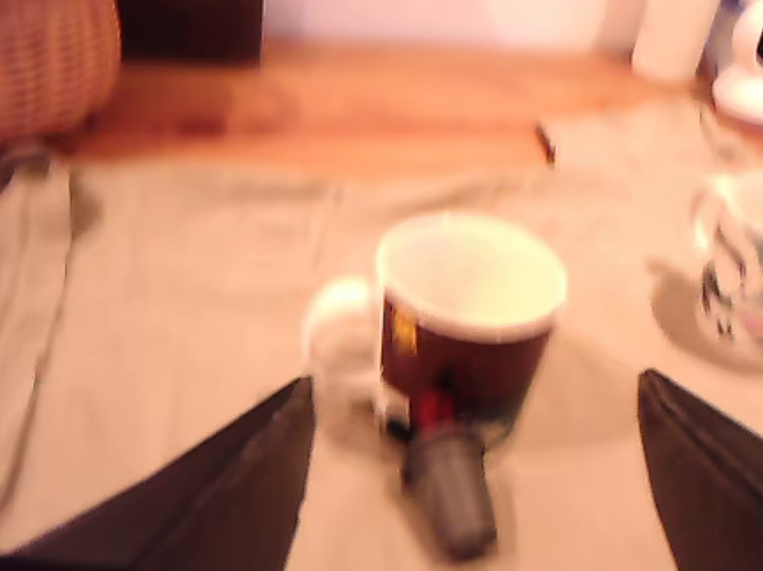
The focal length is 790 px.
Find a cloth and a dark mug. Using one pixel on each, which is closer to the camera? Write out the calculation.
Cloth: at (187, 273), depth ≈ 42.5 cm
Dark mug: at (465, 299), depth ≈ 38.1 cm
Compare the depths: 38.1 < 42.5
Answer: dark mug
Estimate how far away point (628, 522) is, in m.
0.330
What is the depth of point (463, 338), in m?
0.306
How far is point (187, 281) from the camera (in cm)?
41.8
